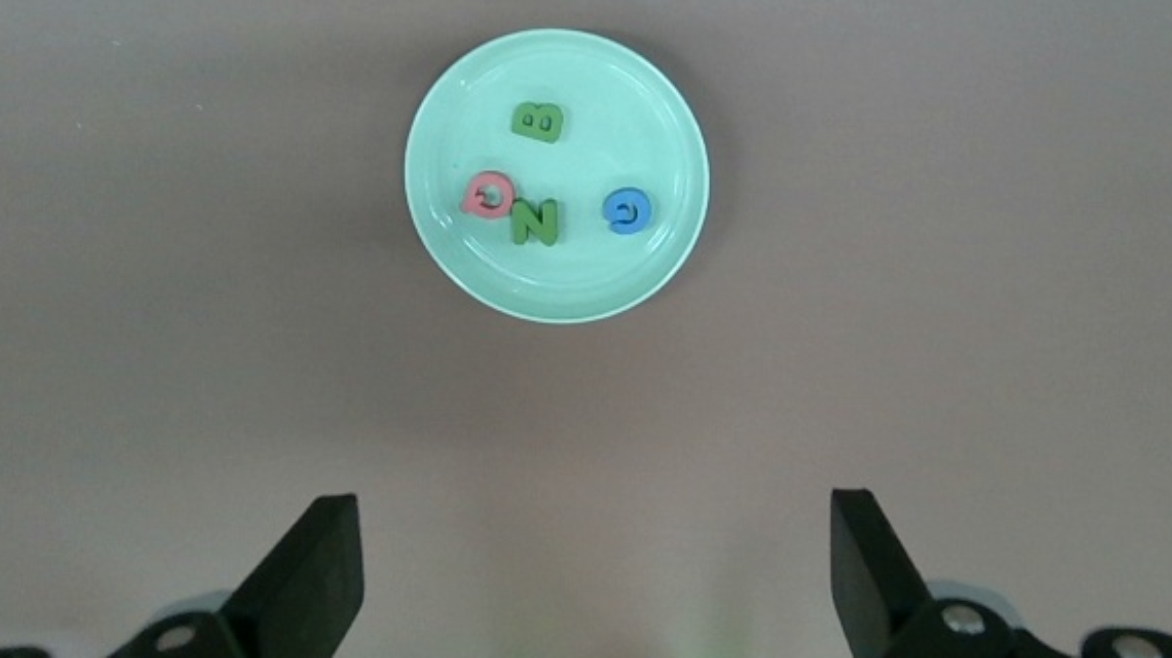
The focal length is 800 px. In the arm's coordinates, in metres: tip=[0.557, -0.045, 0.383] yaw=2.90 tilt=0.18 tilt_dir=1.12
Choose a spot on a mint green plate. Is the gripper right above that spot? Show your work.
Mint green plate: at (628, 128)
Where the gripper would land: (647, 139)
Offset right in the image ≈ -0.012 m
Offset up in the image ≈ 0.007 m
Image right, in the arm's axes = (cos(yaw), sin(yaw)) = (cos(2.90), sin(2.90)) = (-0.971, 0.239)
Image up, in the arm's axes = (-sin(yaw), cos(yaw)) = (-0.239, -0.971)
Move = offset right × image right + offset up × image up = -0.012 × (-0.971, 0.239) + 0.007 × (-0.239, -0.971) = (0.010, -0.010) m
Goal = tip + move = (0.557, -0.045) + (0.010, -0.010) = (0.567, -0.055) m
Distance to move = √(0.010² + (-0.010)²) = 0.014 m
Lined up (within 0.02 m)? 0.014 < 0.02, so yes
